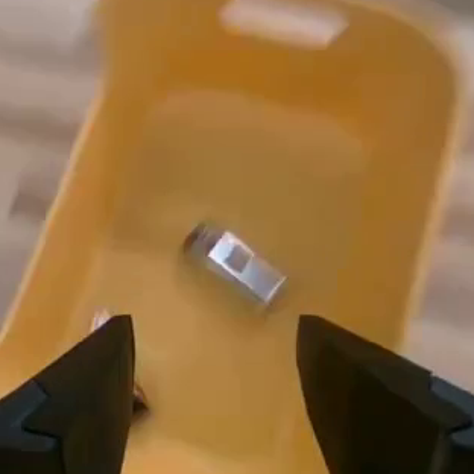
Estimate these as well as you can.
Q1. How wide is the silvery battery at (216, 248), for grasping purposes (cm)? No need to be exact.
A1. 2 centimeters

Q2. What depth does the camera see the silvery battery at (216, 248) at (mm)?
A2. 245 millimeters

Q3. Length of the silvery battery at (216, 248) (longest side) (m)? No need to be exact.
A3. 0.05 meters

